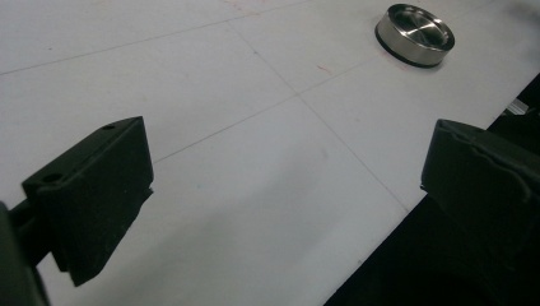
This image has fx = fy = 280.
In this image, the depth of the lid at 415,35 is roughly 25.4 cm.
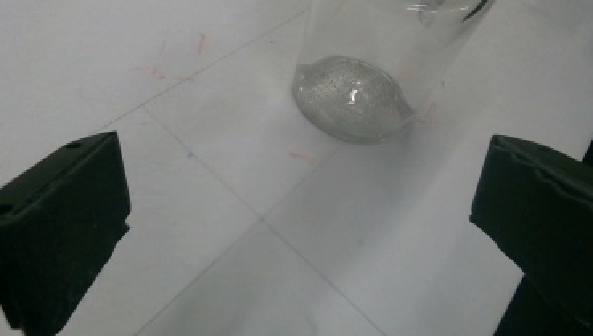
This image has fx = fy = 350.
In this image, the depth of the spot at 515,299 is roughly 16.4 cm.
